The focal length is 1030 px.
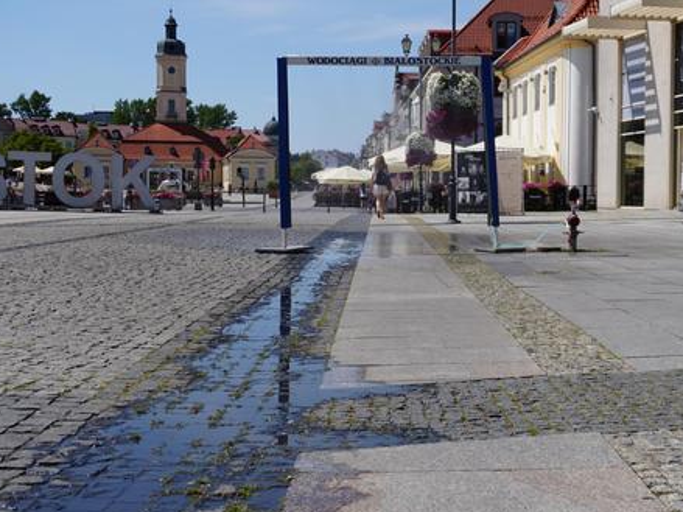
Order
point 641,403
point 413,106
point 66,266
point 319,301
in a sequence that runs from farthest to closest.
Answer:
point 413,106 > point 66,266 > point 319,301 > point 641,403

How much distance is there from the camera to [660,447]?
13.3 ft

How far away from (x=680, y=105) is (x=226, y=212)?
22.2 metres

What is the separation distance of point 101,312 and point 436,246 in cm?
917

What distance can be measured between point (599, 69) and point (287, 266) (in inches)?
1131

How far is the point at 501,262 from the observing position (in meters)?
13.9

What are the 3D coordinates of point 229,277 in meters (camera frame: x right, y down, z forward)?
(-1.33, 0.26, 12.39)

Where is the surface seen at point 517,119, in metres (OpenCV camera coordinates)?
(8.95, -6.97, 52.14)

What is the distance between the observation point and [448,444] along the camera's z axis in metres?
4.22

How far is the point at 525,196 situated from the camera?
126 ft

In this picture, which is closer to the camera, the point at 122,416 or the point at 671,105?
the point at 122,416

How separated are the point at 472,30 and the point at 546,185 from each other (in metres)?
23.1

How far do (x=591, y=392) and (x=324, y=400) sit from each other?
1363mm

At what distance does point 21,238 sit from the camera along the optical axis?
21.2 metres

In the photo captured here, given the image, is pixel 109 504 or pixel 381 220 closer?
pixel 109 504

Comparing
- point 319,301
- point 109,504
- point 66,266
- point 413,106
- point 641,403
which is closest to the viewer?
point 109,504

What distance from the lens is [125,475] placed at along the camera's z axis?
3.86m

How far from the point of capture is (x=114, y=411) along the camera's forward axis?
198 inches

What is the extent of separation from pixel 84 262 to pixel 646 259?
7.82 meters

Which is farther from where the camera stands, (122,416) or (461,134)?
(461,134)

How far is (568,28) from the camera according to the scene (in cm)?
3643

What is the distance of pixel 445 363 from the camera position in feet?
20.4

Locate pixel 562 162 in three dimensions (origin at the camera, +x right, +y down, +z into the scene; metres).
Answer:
(9.32, -3.94, 43.11)
